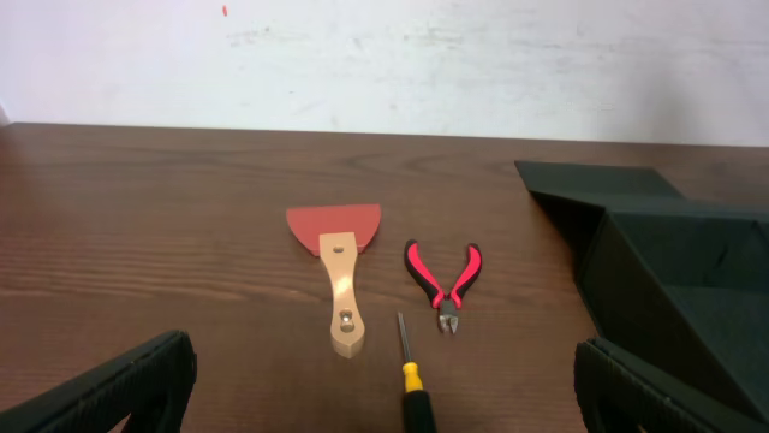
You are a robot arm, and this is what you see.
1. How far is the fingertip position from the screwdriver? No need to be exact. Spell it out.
Seventeen centimetres
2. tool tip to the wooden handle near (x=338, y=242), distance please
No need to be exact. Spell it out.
Twenty-seven centimetres
